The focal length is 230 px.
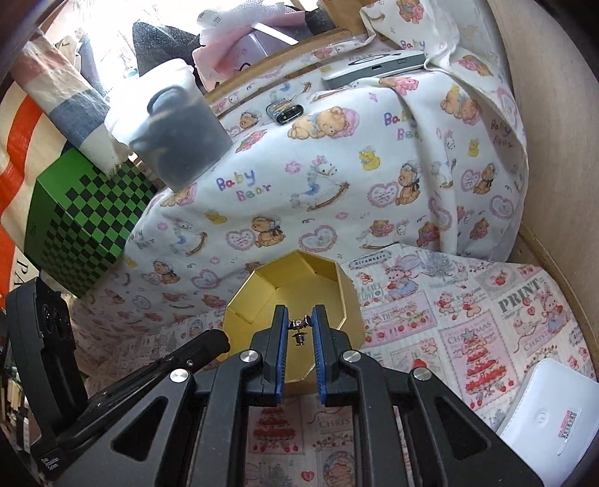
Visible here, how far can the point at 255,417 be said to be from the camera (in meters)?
0.16

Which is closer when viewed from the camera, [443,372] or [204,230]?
[443,372]

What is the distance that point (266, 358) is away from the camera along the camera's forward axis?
78 mm

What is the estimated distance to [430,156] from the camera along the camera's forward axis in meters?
0.14

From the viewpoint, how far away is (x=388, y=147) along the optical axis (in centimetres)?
14.9

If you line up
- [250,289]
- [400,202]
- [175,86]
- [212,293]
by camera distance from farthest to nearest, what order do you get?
1. [212,293]
2. [250,289]
3. [400,202]
4. [175,86]

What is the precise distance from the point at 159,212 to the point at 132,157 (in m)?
0.15

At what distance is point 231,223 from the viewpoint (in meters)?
0.19

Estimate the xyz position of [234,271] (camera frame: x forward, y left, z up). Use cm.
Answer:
(23.6, 6.9, -2.0)

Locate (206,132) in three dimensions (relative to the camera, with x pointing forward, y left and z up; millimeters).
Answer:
(163, 79, 102)

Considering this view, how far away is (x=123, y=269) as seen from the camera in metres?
0.22

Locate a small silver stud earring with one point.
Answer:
[298, 326]

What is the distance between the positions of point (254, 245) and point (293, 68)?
0.646ft

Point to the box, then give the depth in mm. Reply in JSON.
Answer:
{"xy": [262, 300], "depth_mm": 239}

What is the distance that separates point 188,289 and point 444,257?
284 millimetres

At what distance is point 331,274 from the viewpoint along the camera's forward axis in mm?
205

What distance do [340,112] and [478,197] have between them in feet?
0.56

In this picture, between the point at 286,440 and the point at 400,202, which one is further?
the point at 400,202

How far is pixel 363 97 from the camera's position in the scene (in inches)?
4.96
